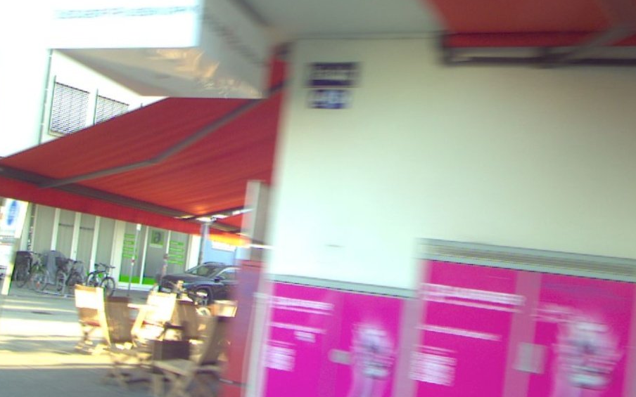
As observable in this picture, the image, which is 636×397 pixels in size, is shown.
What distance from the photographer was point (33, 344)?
1019cm

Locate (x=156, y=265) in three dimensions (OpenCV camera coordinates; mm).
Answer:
(-6419, 2551, 27030)

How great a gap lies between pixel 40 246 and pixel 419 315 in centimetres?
2145

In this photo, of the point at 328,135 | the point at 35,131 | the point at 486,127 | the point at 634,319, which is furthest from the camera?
the point at 35,131

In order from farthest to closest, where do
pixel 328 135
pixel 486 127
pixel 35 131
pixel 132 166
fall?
pixel 35 131 > pixel 132 166 > pixel 328 135 > pixel 486 127

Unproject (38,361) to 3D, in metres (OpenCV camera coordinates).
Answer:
(-3.57, 1.99, 8.43)

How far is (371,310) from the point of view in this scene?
4.94 meters

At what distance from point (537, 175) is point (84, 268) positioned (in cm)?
2167

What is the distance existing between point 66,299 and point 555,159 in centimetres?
1780

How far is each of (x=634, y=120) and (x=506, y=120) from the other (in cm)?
81

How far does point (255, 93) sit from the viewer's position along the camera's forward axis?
5.56m

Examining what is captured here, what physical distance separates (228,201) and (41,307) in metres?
9.59

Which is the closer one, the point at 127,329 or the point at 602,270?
the point at 602,270

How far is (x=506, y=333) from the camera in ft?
14.8

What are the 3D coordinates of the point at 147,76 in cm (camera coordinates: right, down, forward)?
(-130, -89, 531)

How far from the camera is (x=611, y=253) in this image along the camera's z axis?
4895mm

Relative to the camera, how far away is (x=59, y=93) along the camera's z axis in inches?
943

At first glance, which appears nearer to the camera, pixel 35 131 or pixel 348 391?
pixel 348 391

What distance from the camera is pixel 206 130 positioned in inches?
272

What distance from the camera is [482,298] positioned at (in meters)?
4.59

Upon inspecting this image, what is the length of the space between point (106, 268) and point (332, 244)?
1783 cm

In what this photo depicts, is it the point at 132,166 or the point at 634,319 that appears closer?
the point at 634,319

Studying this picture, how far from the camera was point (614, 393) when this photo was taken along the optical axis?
428 centimetres
